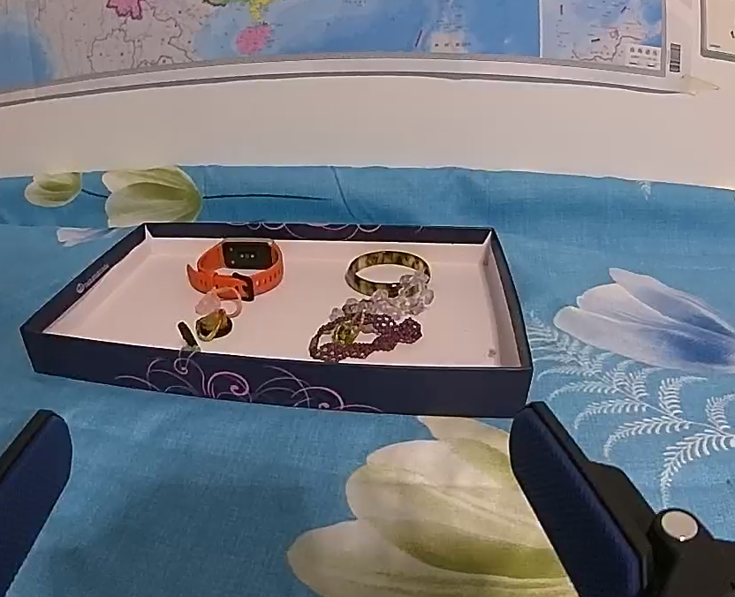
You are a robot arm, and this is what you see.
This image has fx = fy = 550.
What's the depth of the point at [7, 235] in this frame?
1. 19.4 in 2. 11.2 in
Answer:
1. 19.4 in
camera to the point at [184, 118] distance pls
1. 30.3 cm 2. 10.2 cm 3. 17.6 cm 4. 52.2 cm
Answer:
4. 52.2 cm
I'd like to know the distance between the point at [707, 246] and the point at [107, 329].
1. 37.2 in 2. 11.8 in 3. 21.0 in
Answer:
3. 21.0 in
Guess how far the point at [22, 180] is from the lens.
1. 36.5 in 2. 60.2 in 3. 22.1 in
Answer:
3. 22.1 in
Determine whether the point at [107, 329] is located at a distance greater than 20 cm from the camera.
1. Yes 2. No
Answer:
1. Yes
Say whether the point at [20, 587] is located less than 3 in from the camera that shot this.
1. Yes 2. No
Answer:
2. No
